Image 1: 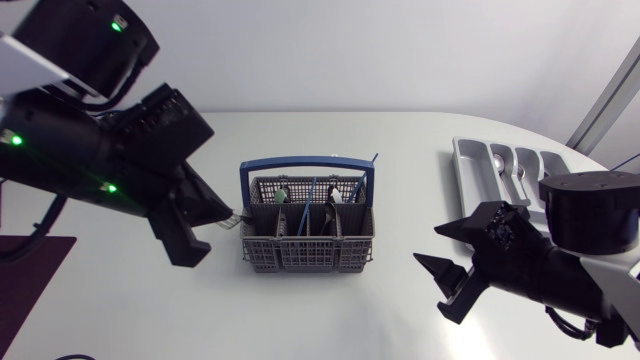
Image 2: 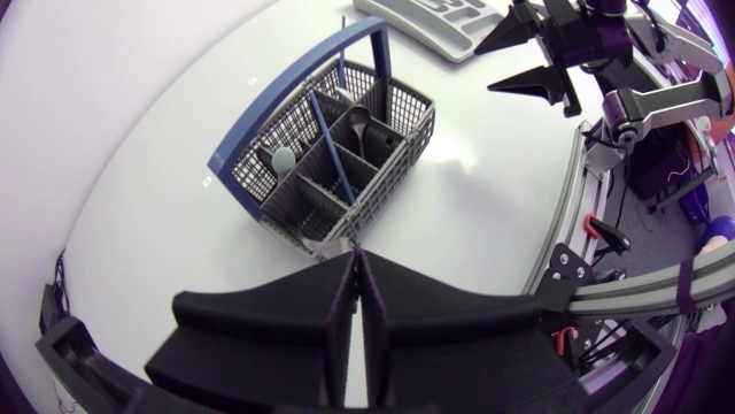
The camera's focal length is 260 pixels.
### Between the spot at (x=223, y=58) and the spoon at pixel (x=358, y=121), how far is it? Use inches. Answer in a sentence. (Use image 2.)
The distance from the spoon at pixel (x=358, y=121) to the spot at (x=223, y=58) is 19.6 inches.

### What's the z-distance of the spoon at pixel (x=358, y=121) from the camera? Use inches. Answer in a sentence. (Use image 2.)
Relative to the camera, the spoon at pixel (x=358, y=121) sits at a depth of 11.2 inches.

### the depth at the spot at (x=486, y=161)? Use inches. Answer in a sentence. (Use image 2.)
The camera's distance to the spot at (x=486, y=161) comes out to 14.7 inches.

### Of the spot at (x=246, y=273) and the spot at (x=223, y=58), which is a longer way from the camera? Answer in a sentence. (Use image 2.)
Between the spot at (x=246, y=273) and the spot at (x=223, y=58), the one lying at greater depth is the spot at (x=223, y=58).

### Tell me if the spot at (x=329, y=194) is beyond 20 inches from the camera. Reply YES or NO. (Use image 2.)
NO

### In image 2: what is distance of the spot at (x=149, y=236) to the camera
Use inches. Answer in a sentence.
The camera's distance to the spot at (x=149, y=236) comes out to 14.6 inches.

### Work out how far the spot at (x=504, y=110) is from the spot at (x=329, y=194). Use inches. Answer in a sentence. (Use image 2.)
The vector from the spot at (x=504, y=110) to the spot at (x=329, y=194) has a length of 14.5 inches.

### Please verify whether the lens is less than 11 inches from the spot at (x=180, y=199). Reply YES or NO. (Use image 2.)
NO

